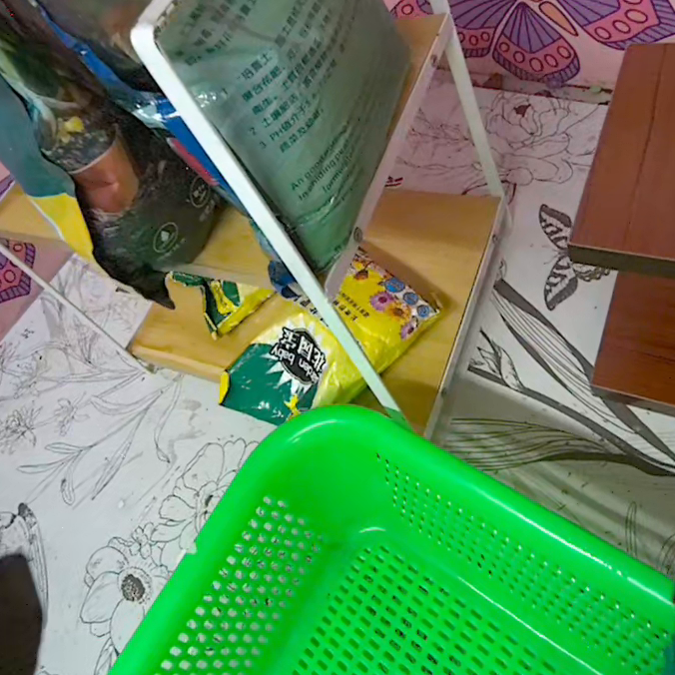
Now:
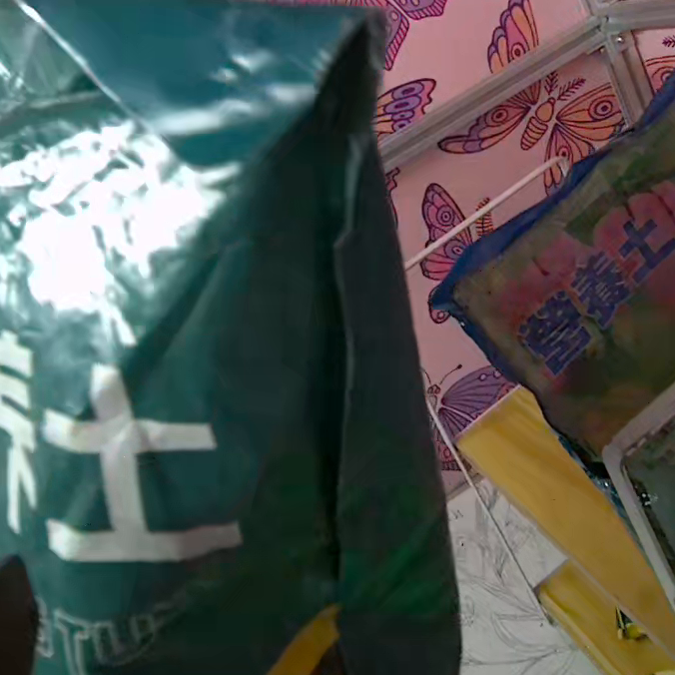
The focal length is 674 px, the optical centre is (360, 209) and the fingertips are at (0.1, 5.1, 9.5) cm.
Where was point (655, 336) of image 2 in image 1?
out of view
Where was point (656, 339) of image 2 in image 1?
out of view
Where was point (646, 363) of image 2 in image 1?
out of view
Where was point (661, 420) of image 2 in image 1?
out of view
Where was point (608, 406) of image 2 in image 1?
out of view
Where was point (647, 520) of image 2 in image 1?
[203, 118]
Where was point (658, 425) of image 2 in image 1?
out of view
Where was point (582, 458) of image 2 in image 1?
[116, 72]
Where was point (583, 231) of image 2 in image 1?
out of view
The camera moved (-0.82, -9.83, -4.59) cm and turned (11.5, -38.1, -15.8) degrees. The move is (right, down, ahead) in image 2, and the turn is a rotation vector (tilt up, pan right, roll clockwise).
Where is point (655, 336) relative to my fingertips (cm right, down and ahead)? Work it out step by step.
Same point in image 1: out of view, so can't triangulate
Depth ≈ 30.4 cm
Right of the camera ≈ 13.3 cm
Down from the camera ≈ 5.3 cm
From the fingertips = (right, down, depth) − fingertips = (13.3, 5.3, 30.4) − (0.1, 5.1, 9.5) = (13.2, 0.2, 20.9) cm
Between the fingers? no
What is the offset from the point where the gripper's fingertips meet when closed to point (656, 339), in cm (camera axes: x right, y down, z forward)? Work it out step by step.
Same point in image 1: out of view, so can't triangulate
Depth ≈ 30.4 cm
Right of the camera ≈ 13.4 cm
Down from the camera ≈ 5.5 cm
From the fingertips = (right, down, depth) − fingertips = (13.4, 5.5, 30.4) − (0.1, 5.1, 9.5) = (13.3, 0.4, 20.9) cm
Between the fingers? no
